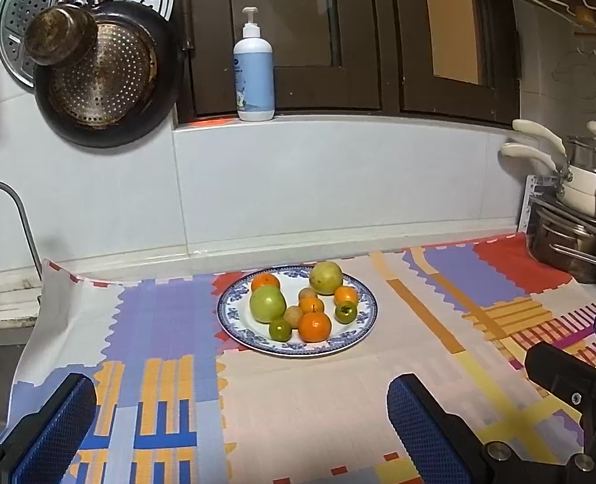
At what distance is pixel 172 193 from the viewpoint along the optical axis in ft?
1.672

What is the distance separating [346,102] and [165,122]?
31.2 cm

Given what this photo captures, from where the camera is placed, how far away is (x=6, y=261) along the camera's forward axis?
463 millimetres

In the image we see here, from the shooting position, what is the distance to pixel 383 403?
1.055 ft

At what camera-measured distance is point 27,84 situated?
14.80 inches

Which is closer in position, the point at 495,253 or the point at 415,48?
the point at 415,48

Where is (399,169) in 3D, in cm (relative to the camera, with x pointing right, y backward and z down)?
(17.9, -59.1, -12.7)

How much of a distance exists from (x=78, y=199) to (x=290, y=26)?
0.455 meters

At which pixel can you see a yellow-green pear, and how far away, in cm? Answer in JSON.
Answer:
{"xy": [325, 278], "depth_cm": 49.4}

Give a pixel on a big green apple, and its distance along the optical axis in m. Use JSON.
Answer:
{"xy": [267, 304], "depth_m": 0.431}

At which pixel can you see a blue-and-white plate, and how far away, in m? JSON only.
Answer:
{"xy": [366, 328], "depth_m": 0.419}

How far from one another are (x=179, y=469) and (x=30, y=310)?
16.58 inches

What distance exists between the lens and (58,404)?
7.3 cm

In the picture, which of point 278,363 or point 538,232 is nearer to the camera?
point 278,363

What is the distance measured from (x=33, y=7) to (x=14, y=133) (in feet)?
0.681

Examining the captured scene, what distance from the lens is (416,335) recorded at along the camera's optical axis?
1.391 feet

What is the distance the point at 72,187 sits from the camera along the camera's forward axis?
45.9cm

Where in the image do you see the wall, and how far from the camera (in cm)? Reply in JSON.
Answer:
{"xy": [101, 193], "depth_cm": 47.7}

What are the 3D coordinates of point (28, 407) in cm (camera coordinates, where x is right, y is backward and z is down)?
(-30.8, -28.8, 18.9)

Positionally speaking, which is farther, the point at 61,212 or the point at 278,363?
the point at 61,212

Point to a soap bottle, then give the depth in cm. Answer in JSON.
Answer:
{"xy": [255, 69], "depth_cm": 47.6}

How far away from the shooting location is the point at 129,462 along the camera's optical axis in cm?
24.0
